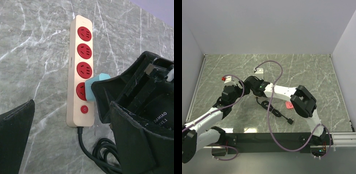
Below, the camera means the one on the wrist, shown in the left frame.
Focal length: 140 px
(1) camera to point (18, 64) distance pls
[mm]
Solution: That's 246 millimeters.
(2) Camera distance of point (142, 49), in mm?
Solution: Looks like 496 millimeters.
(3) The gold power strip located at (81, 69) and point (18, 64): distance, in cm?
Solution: They're about 11.9 centimeters apart.
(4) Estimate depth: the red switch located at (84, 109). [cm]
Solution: It's about 26.4 centimeters away.
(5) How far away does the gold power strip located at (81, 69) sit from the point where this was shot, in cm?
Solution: Its depth is about 28.4 centimeters.
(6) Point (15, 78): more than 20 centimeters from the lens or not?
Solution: yes
